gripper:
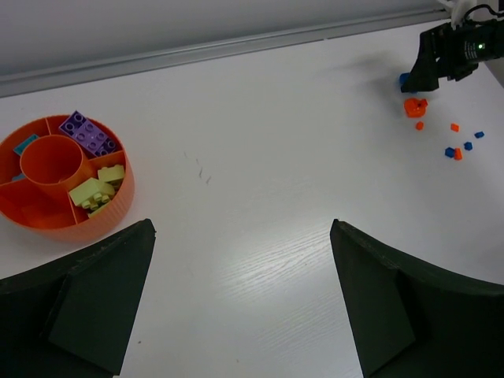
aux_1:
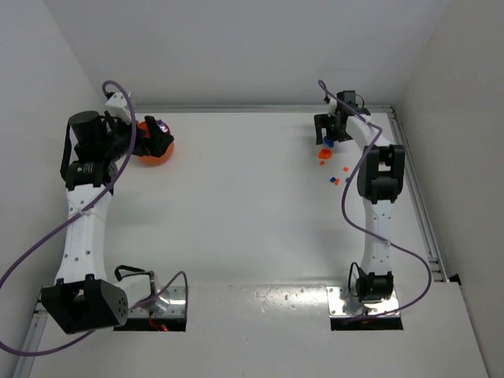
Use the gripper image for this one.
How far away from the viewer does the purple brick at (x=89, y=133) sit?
380 millimeters

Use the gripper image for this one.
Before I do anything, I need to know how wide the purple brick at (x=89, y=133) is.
31 millimeters

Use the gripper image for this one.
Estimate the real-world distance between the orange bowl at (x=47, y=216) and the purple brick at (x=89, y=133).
125 millimeters

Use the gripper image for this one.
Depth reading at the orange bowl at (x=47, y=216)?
398 millimeters

